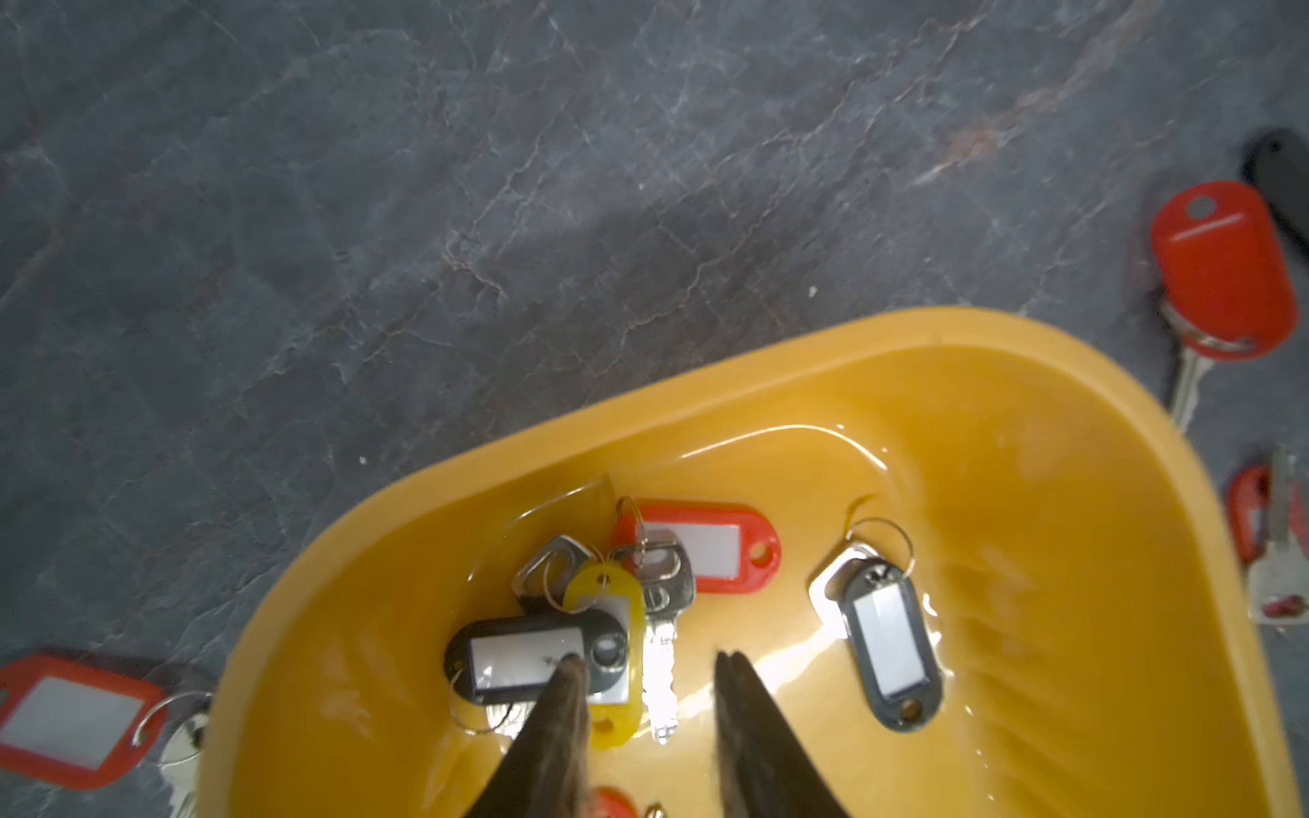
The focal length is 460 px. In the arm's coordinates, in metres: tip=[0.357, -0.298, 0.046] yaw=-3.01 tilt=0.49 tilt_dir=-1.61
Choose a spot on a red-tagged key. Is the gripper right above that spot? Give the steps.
Red-tagged key: pixel (729, 540)
Spot straight below the gripper: (641, 617)
Error right in the image ≈ 0.025 m
Error up in the image ≈ 0.017 m
Image right, in the arm's axes = (cos(yaw), sin(yaw)) = (cos(-3.01), sin(-3.01)) = (-0.991, -0.131)
Image up, in the arm's axes = (-sin(yaw), cos(yaw)) = (0.131, -0.991)
Move = error right * image right + error up * image up = 0.025 * (-0.991, -0.131) + 0.017 * (0.131, -0.991) = (-0.023, -0.020) m
Goal = tip + move = (0.357, -0.298) + (-0.023, -0.020) = (0.334, -0.318) m
Distance to move = sqrt((-0.023)^2 + (-0.020)^2) = 0.030 m
Lined up (within 0.02 m)? 0.030 >= 0.02, so no
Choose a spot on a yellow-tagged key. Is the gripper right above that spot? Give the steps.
Yellow-tagged key: pixel (602, 583)
Spot straight below the gripper: (641, 617)
Error right in the image ≈ -0.010 m
Error up in the image ≈ 0.008 m
Image right, in the arm's axes = (cos(yaw), sin(yaw)) = (cos(-3.01), sin(-3.01)) = (-0.991, -0.131)
Image up, in the arm's axes = (-sin(yaw), cos(yaw)) = (0.131, -0.991)
Move = error right * image right + error up * image up = -0.010 * (-0.991, -0.131) + 0.008 * (0.131, -0.991) = (0.011, -0.007) m
Goal = tip + move = (0.357, -0.298) + (0.011, -0.007) = (0.368, -0.305) m
Distance to move = sqrt(0.011^2 + (-0.007)^2) = 0.013 m
Lined up (within 0.02 m)? 0.013 < 0.02, so yes
